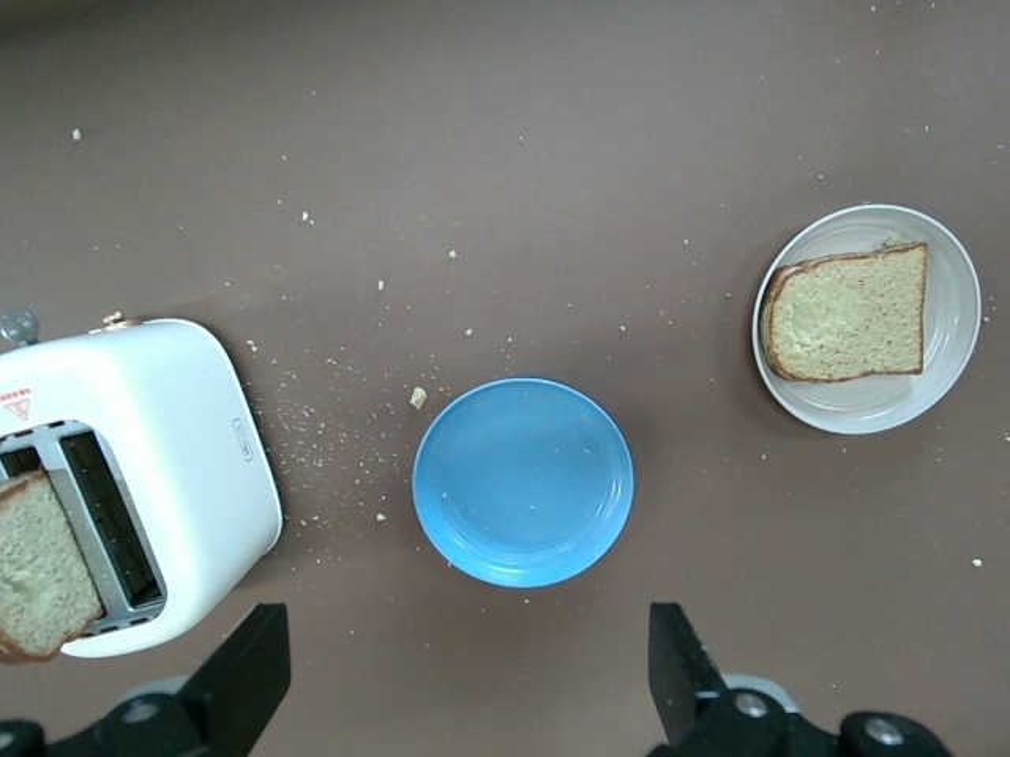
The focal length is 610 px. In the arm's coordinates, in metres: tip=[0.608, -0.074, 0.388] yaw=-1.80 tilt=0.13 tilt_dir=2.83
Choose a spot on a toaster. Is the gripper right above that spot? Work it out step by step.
Toaster: at (131, 410)
Spot straight below the gripper: (503, 361)
Gap right in the picture ~ -0.241 m
Gap up in the picture ~ -0.001 m
Picture right, in the arm's axes = (cos(yaw), sin(yaw)) = (cos(-1.80), sin(-1.80)) = (-0.227, -0.974)
Picture up, in the arm's axes = (-sin(yaw), cos(yaw)) = (0.974, -0.227)
Move = gap right * picture right + gap up * picture up = -0.241 * (-0.227, -0.974) + (-0.001) * (0.974, -0.227) = (0.054, 0.235) m
Goal = tip + move = (0.608, -0.074) + (0.054, 0.235) = (0.662, 0.161) m
Length of the move = sqrt(0.054**2 + 0.235**2) = 0.241 m
Lined up (within 0.02 m)? 0.241 >= 0.02, so no
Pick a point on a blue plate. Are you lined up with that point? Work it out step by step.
Blue plate: at (524, 480)
Spot straight below the gripper: (503, 361)
Gap right in the picture ~ 0.018 m
Gap up in the picture ~ -0.111 m
Picture right, in the arm's axes = (cos(yaw), sin(yaw)) = (cos(-1.80), sin(-1.80)) = (-0.227, -0.974)
Picture up, in the arm's axes = (-sin(yaw), cos(yaw)) = (0.974, -0.227)
Move = gap right * picture right + gap up * picture up = 0.018 * (-0.227, -0.974) + (-0.111) * (0.974, -0.227) = (-0.112, 0.008) m
Goal = tip + move = (0.608, -0.074) + (-0.112, 0.008) = (0.496, -0.066) m
Length of the move = sqrt((-0.112)**2 + 0.008**2) = 0.112 m
Lined up (within 0.02 m)? 0.112 >= 0.02, so no
